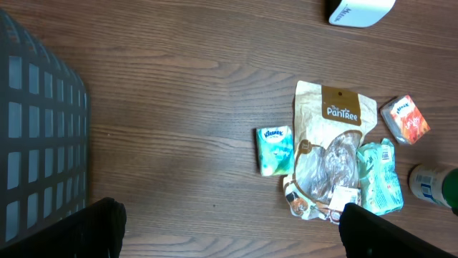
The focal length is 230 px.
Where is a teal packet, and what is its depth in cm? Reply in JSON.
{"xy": [382, 201], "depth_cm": 38.6}
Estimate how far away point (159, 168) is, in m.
0.36
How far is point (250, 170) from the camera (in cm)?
38.5
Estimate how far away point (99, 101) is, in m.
0.35
